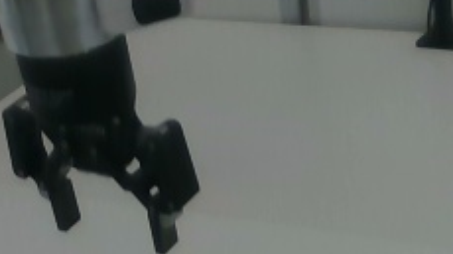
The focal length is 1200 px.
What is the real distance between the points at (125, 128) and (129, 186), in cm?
4.2
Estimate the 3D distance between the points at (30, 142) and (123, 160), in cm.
9.0
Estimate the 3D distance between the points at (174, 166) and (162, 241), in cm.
6.8
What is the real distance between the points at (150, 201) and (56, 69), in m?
0.118
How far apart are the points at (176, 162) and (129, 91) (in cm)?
5.8
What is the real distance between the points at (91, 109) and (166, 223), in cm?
10.4
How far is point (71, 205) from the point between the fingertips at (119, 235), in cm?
4.7
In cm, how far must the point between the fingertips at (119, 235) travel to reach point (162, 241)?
5.1
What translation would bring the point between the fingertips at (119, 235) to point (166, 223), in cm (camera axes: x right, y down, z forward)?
4.0, -0.7, -4.6
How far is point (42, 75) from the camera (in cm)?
79.5
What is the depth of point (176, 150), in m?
0.833
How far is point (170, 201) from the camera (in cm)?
84.0
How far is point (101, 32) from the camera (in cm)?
77.9
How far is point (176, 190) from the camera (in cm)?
83.5
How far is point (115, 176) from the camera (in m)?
0.847
